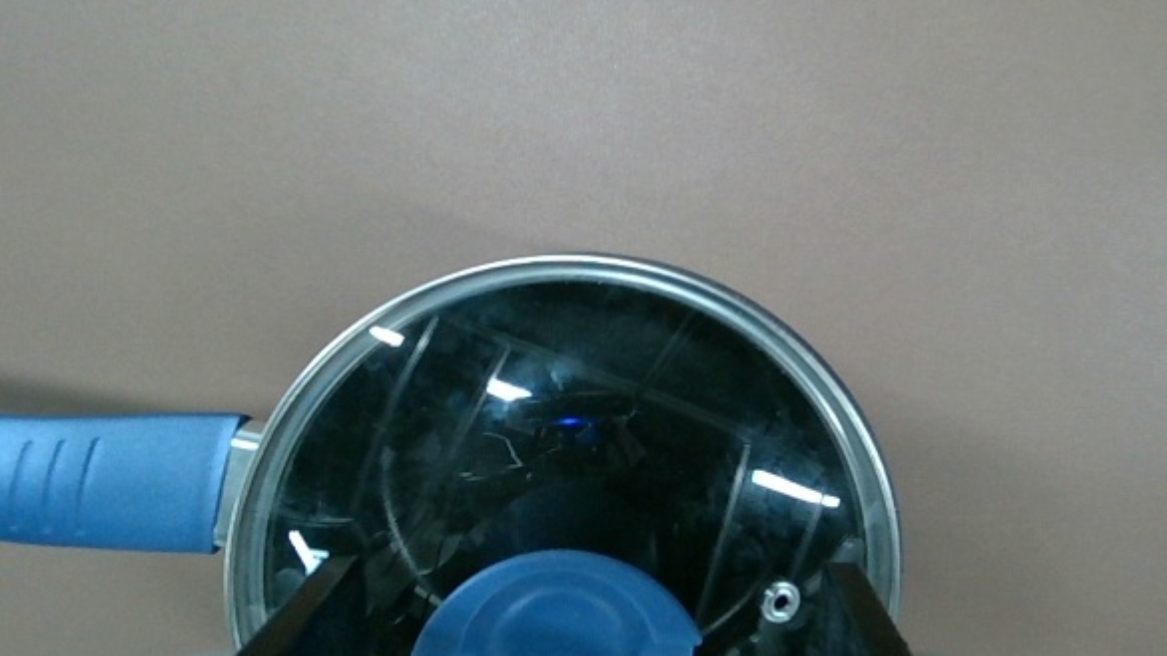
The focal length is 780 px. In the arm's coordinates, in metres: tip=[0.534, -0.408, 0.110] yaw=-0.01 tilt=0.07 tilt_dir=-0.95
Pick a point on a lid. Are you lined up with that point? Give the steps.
Lid: at (619, 409)
Spot straight below the gripper: (596, 576)
Error right in the image ≈ 0.007 m
Error up in the image ≈ 0.024 m
Image right, in the arm's axes = (cos(yaw), sin(yaw)) = (cos(-0.01), sin(-0.01)) = (1.000, -0.010)
Image up, in the arm's axes = (-sin(yaw), cos(yaw)) = (0.010, 1.000)
Move = error right * image right + error up * image up = 0.007 * (1.000, -0.010) + 0.024 * (0.010, 1.000) = (0.007, 0.024) m
Goal = tip + move = (0.534, -0.408) + (0.007, 0.024) = (0.541, -0.384) m
Length of the move = sqrt(0.007^2 + 0.024^2) = 0.025 m
Lined up (within 0.02 m)? 0.025 >= 0.02, so no
